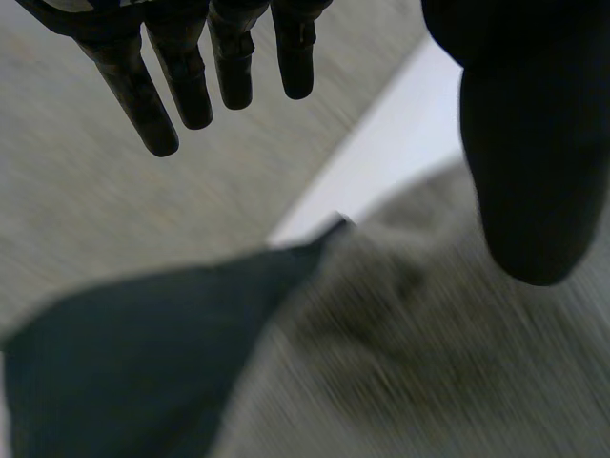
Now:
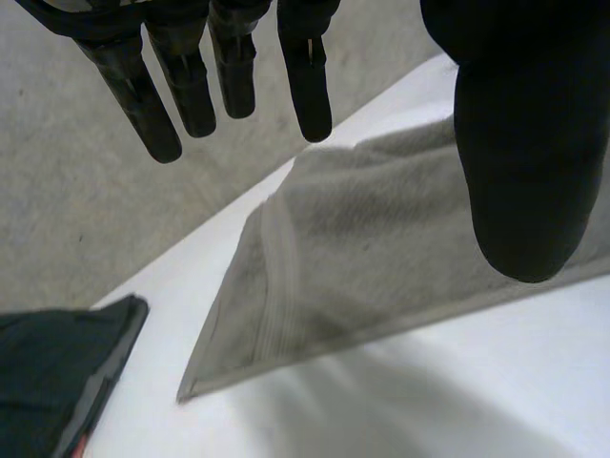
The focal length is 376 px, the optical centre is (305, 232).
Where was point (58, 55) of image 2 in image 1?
out of view
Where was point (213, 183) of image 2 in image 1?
[344, 98]
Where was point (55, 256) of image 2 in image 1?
[214, 209]
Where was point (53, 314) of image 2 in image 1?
[268, 251]
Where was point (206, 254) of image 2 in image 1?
[387, 162]
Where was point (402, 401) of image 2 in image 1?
out of view
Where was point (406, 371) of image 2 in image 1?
out of view
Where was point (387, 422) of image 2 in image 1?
out of view
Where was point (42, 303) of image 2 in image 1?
[214, 260]
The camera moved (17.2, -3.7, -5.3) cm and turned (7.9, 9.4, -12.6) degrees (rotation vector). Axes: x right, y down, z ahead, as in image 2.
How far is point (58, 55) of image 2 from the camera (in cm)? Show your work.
In image 1: out of view, so can't triangulate
Estimated depth ≈ 55.9 cm
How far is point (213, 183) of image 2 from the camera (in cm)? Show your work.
In image 1: (344, 98)
Lens distortion: small
Corrected for the turn = (344, 98) rotated by (-7.9, -9.4, 12.6) degrees = (304, 159)
Parallax in x = 304 - 213 = 91 px
Pixels from centre = 304 - 305 = -1 px
Depth = (focal length * move right - pixels from centre * move ahead) / parallax = (376 * 17.2 - (-1) * (-5.3)) / 91 = (6467.2 - 5.3) / 91 = 6461.9 / 91 = 71.0 cm
